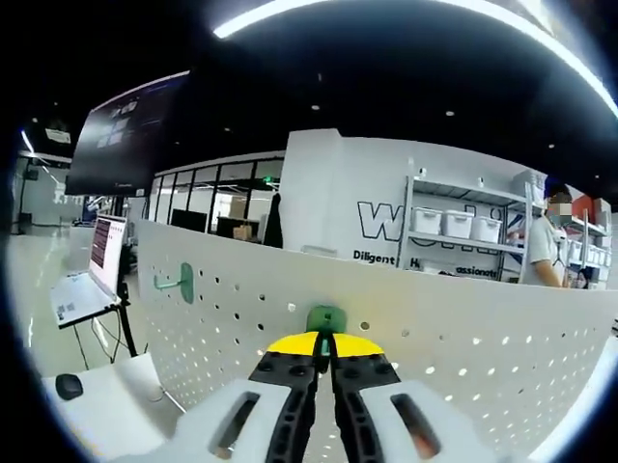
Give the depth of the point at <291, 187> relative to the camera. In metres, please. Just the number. 2.79
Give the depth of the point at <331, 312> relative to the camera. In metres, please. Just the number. 0.12
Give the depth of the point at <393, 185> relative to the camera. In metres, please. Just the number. 2.48
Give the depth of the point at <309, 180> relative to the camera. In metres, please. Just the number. 2.74
